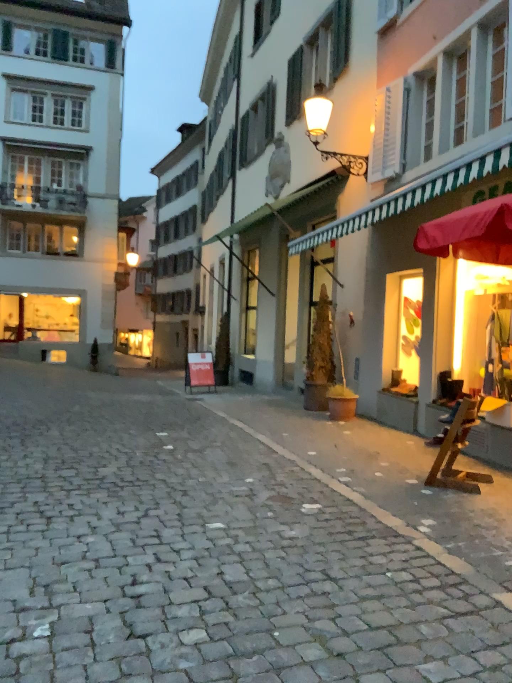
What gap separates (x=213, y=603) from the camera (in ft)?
8.81

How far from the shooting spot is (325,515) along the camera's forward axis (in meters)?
4.03

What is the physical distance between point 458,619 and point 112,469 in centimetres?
317

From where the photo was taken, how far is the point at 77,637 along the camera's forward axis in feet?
7.70

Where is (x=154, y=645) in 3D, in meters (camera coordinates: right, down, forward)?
(-0.41, 1.27, 2.32)

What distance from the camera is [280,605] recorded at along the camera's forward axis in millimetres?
2676

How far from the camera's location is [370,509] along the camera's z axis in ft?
13.7

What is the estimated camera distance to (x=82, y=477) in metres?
4.64

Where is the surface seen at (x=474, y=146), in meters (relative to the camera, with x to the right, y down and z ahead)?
(1.59, -1.35, 4.10)

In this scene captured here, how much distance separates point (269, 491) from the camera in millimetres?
4543

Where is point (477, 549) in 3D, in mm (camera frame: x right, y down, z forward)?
(1363, 1320, 3477)

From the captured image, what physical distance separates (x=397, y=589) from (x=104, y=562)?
155cm

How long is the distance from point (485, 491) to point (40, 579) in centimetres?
342

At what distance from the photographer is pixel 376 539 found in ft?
11.8

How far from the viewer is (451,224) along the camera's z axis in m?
3.07

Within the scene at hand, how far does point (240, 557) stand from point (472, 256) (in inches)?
86.0
